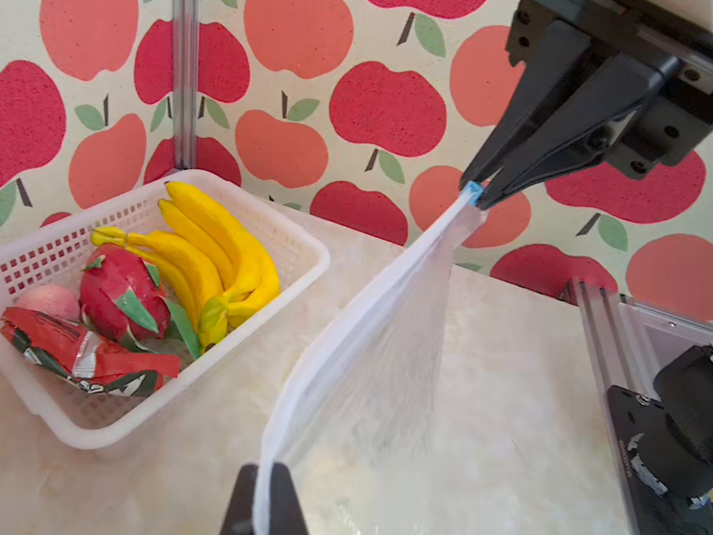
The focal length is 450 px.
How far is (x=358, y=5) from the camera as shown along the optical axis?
0.665 meters

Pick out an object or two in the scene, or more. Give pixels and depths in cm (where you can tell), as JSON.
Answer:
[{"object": "dragon fruit", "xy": [116, 289], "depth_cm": 44.4}, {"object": "zip-top bag", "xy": [373, 380]}, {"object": "white basket", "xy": [74, 434], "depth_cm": 31.4}]

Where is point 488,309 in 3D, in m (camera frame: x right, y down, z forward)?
(0.185, 0.055, 0.727)

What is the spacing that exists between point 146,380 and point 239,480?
30.9cm

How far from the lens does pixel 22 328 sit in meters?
0.291

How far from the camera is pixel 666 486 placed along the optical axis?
0.546 m

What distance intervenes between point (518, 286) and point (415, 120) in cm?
33.5

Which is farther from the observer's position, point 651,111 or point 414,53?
point 414,53

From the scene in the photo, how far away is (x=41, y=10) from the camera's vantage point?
44.8cm

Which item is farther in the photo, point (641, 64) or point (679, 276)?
point (679, 276)

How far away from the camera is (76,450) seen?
0.403 metres

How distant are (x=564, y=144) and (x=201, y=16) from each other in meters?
0.718

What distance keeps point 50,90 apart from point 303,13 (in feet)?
1.301

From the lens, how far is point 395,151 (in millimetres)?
773

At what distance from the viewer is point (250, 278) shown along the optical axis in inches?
19.92

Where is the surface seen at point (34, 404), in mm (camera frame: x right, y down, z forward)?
(-255, 104, 319)

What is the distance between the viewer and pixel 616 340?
2.433ft

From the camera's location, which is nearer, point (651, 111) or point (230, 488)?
point (651, 111)
